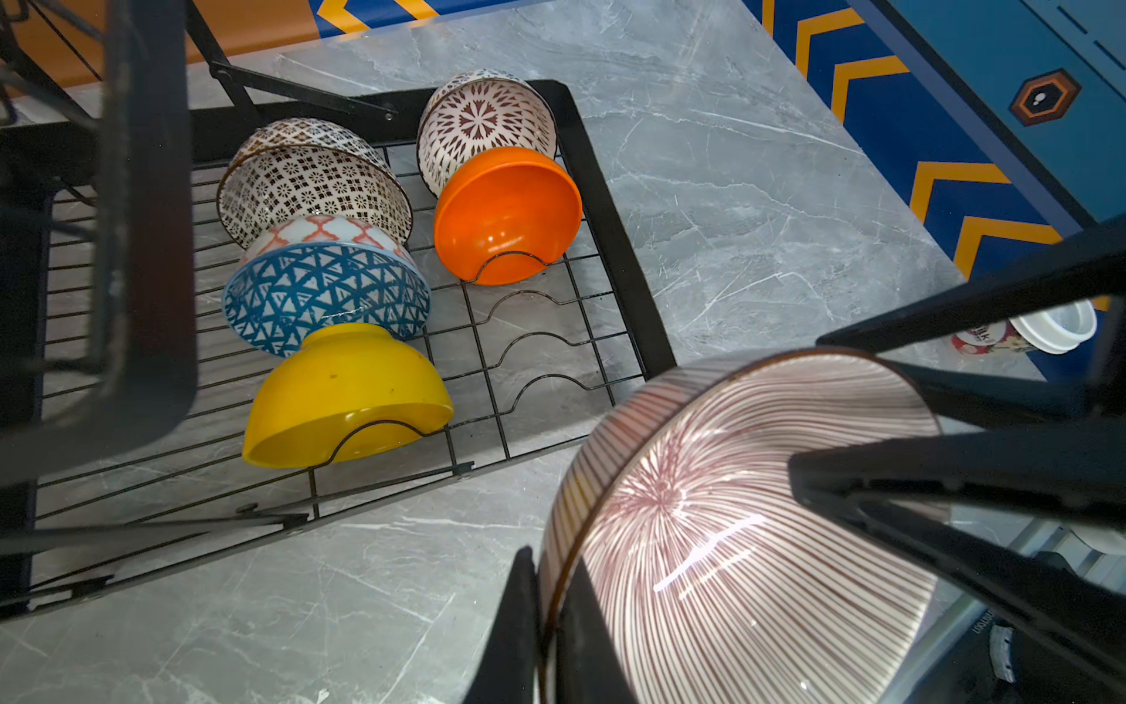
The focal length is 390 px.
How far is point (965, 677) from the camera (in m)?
0.309
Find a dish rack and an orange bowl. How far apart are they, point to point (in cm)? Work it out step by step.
Dish rack: pixel (514, 358), depth ≈ 33.0 cm
Orange bowl: pixel (510, 203), depth ≈ 30.7 cm
Gap across the image ≈ 11.3 cm
Depth gap = 33.0 - 30.7 = 2.3 cm
Straight-line distance = √(gap across the image² + depth gap²) = √(11.3² + 2.3²) = 11.5 cm
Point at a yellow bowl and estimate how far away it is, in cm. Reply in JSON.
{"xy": [358, 377], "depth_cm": 19.7}
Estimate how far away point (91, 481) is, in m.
0.257
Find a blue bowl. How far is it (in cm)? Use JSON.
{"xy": [307, 287], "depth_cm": 22.1}
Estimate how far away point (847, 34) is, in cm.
52.7
